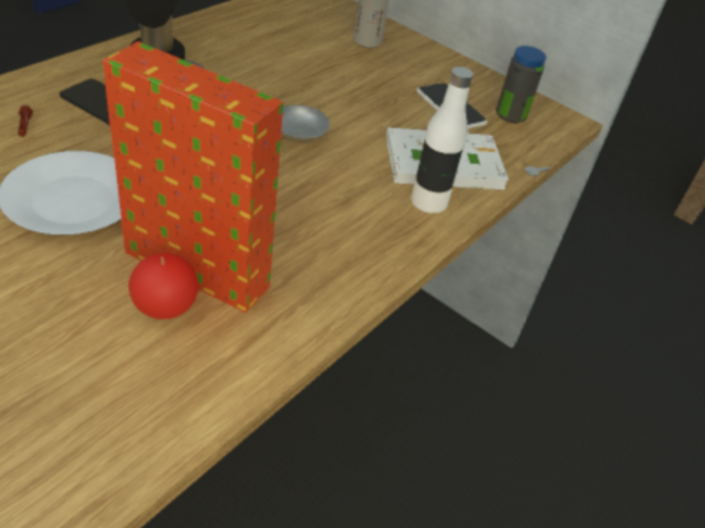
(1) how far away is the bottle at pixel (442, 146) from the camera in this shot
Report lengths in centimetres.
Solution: Somewhere near 105.7 cm.
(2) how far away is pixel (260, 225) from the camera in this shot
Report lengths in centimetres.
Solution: Somewhere near 86.7 cm.
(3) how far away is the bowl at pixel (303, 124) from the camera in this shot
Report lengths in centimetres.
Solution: Somewhere near 126.5 cm.
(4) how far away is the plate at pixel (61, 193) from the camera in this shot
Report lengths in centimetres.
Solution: Somewhere near 105.7 cm.
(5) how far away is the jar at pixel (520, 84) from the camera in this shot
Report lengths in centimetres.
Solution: Somewhere near 130.8 cm.
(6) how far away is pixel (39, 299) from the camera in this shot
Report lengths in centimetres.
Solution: Somewhere near 91.7 cm.
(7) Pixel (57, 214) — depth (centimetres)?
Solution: Somewhere near 102.5 cm.
